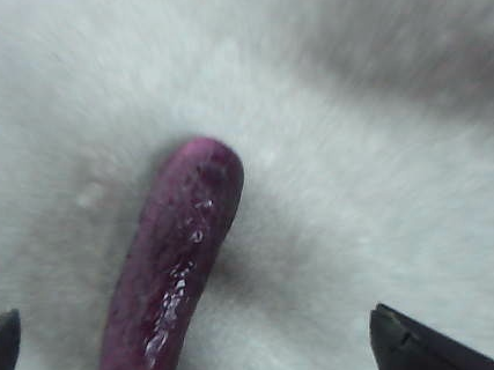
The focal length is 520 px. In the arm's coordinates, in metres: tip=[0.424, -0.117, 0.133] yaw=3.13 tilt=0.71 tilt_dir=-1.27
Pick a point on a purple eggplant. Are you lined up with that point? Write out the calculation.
Purple eggplant: at (191, 205)
Going straight down, the gripper lands at: (261, 352)
Offset right in the picture ~ -0.023 m
Offset up in the picture ~ 0.061 m
Picture right, in the arm's axes = (cos(yaw), sin(yaw)) = (cos(3.13), sin(3.13)) = (-1.000, 0.012)
Picture up, in the arm's axes = (-sin(yaw), cos(yaw)) = (-0.012, -1.000)
Move = offset right * picture right + offset up * picture up = -0.023 * (-1.000, 0.012) + 0.061 * (-0.012, -1.000) = (0.022, -0.061) m
Goal = tip + move = (0.424, -0.117) + (0.022, -0.061) = (0.446, -0.178) m
Distance to move = sqrt(0.022**2 + (-0.061)**2) = 0.065 m
Lined up (within 0.02 m)? 0.065 >= 0.02, so no
